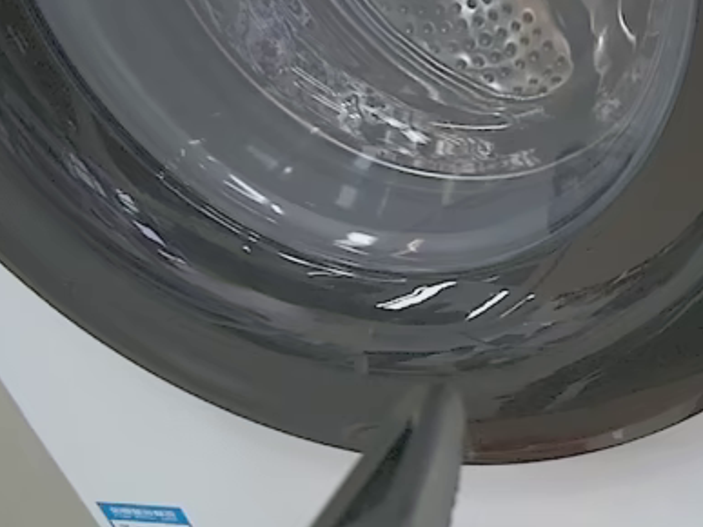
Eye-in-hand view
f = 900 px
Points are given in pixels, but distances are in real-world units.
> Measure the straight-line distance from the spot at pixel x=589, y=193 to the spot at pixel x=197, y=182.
Approximately 20.2 cm.
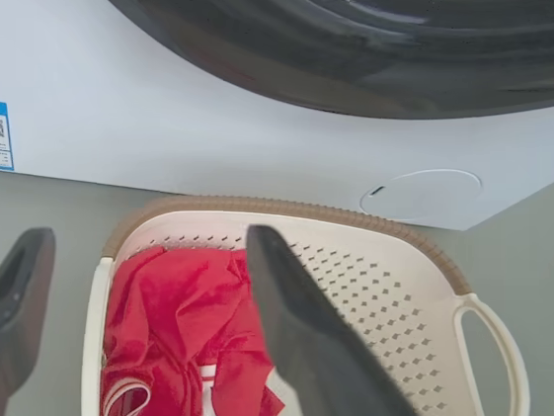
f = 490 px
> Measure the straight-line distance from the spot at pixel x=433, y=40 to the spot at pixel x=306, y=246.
Approximately 20.4 cm.
